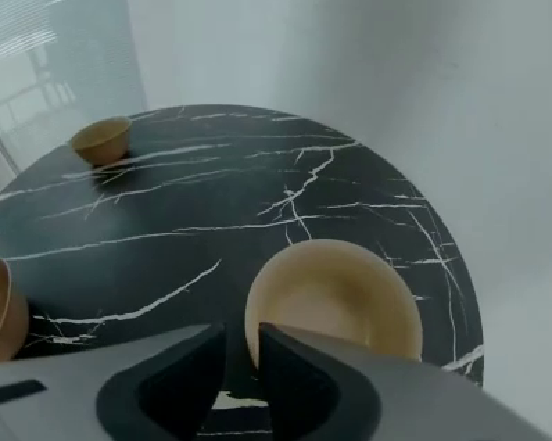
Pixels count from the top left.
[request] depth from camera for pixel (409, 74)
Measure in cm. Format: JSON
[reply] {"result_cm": 28.5}
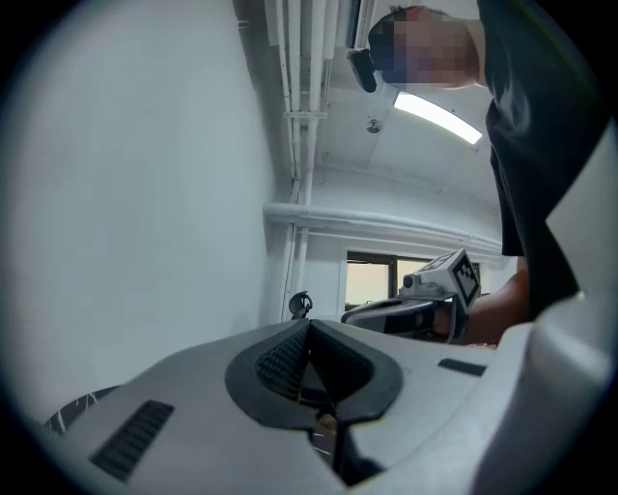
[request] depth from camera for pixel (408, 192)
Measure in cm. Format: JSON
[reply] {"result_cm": 224.6}
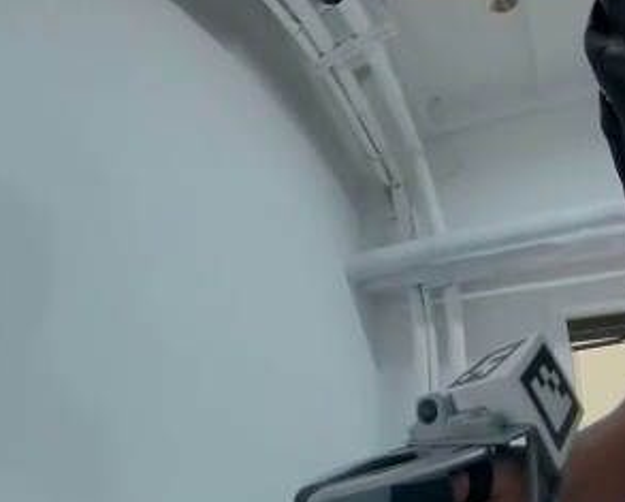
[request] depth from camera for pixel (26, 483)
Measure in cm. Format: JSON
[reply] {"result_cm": 29.8}
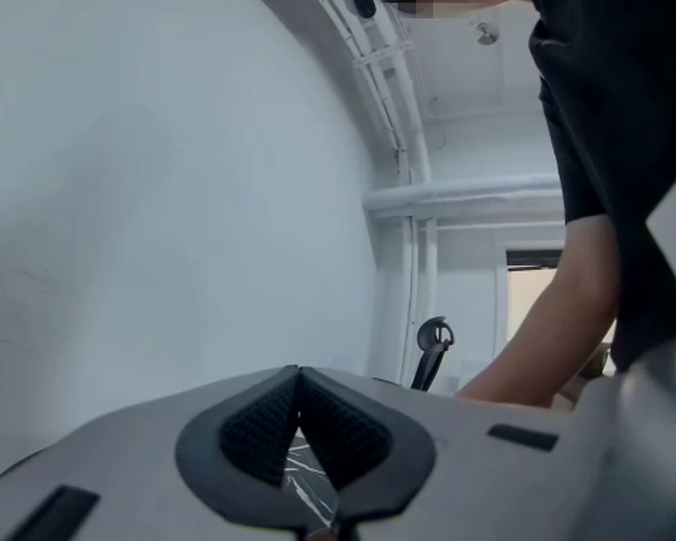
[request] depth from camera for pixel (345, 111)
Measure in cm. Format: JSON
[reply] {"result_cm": 150.6}
